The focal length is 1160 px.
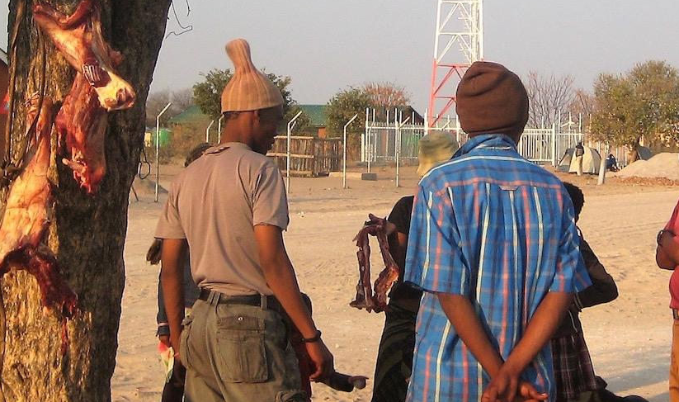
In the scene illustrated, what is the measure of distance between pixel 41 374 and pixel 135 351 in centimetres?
524

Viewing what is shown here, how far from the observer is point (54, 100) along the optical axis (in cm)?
474

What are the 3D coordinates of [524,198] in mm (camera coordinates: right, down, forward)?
(571, -7, 3540)

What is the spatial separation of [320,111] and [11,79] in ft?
244

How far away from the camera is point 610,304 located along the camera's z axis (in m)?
13.9

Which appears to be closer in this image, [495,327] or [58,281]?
[495,327]

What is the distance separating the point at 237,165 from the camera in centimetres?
438

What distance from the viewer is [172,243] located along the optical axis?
4.60m

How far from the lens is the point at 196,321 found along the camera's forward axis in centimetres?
439

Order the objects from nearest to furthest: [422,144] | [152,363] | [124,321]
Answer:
1. [422,144]
2. [152,363]
3. [124,321]

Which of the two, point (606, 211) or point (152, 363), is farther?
point (606, 211)

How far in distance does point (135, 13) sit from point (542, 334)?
103 inches

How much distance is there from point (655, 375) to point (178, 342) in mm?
5934

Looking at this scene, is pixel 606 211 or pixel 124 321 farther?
pixel 606 211

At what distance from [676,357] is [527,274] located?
6.77ft

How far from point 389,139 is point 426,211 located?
40.7 m

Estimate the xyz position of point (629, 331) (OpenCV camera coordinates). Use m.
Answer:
(3.07, 1.38, 12.06)

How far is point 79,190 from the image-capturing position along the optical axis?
190 inches

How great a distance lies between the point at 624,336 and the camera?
462 inches

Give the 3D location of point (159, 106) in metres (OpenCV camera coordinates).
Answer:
(-11.17, -5.87, 73.06)

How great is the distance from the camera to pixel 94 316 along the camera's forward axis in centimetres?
500

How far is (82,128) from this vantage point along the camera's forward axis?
4.67 metres

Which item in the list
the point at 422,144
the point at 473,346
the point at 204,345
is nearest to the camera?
the point at 473,346
